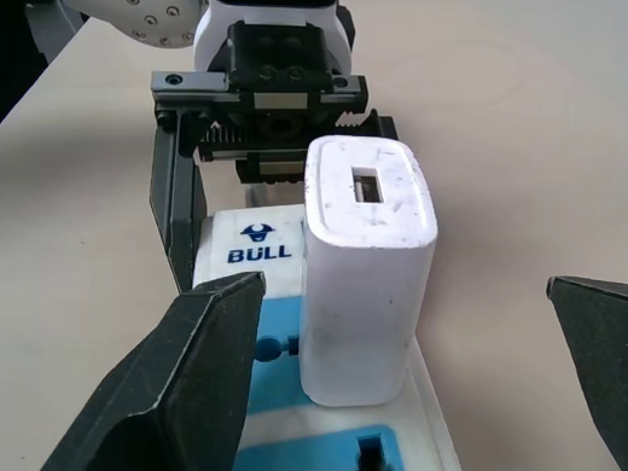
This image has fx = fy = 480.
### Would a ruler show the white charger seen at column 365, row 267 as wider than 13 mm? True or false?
True

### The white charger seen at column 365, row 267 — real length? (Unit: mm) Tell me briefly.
Maybe 64 mm.

